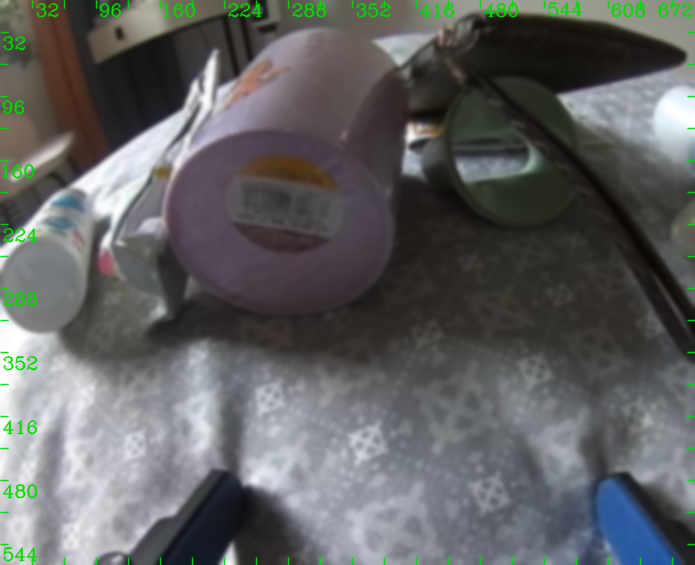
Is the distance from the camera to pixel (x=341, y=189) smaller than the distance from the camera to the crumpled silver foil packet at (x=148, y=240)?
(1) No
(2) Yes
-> 2
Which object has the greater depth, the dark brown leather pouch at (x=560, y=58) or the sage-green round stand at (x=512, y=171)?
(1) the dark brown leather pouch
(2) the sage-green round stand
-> 2
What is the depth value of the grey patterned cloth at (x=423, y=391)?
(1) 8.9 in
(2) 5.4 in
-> 2
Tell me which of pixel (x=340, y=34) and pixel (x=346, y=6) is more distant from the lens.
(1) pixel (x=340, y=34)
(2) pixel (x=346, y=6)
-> 2
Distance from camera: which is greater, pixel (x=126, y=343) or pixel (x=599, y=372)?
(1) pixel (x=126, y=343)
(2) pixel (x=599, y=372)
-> 1
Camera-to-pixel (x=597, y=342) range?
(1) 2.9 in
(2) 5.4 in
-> 2
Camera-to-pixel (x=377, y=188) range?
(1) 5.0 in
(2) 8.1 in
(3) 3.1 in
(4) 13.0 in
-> 1
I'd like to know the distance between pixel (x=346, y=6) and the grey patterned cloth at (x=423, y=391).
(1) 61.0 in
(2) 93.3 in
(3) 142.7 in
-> 1
